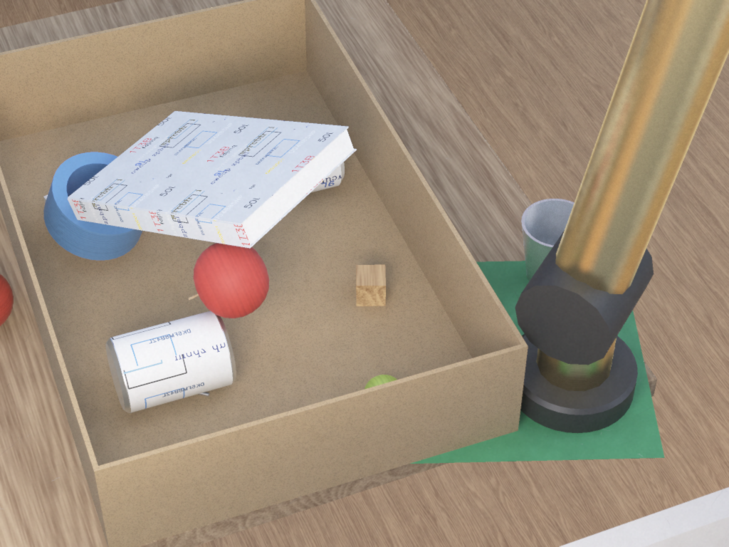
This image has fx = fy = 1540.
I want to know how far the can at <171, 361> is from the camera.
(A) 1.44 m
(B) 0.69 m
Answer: A
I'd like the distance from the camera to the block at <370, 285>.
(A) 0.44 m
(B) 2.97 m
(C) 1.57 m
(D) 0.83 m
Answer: C
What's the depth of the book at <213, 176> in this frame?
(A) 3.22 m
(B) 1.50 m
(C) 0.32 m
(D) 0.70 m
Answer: B
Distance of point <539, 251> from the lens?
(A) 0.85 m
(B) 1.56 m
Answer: B
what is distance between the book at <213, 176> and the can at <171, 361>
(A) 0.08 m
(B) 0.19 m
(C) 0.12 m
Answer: B
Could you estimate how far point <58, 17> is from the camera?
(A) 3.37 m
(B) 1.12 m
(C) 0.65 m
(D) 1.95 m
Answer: D
